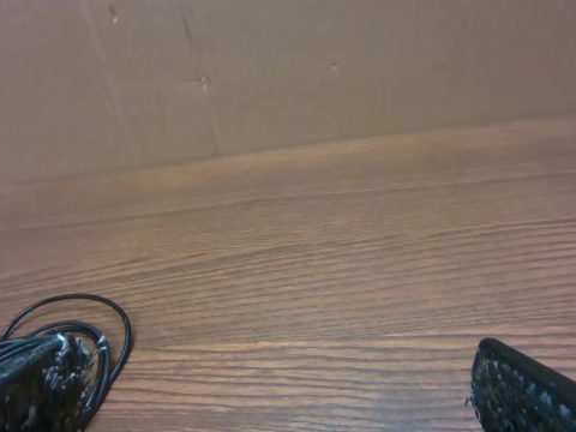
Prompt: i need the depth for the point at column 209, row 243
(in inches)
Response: 16.7 in or so.

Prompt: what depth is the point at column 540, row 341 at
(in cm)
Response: Roughly 26.1 cm.

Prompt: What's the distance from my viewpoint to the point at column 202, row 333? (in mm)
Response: The camera is 316 mm from the point at column 202, row 333.

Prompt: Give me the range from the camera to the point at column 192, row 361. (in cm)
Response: It's roughly 29.3 cm from the lens.

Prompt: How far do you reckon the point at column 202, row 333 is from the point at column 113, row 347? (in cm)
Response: Around 7.5 cm, point to point.

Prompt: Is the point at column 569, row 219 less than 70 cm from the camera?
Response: yes

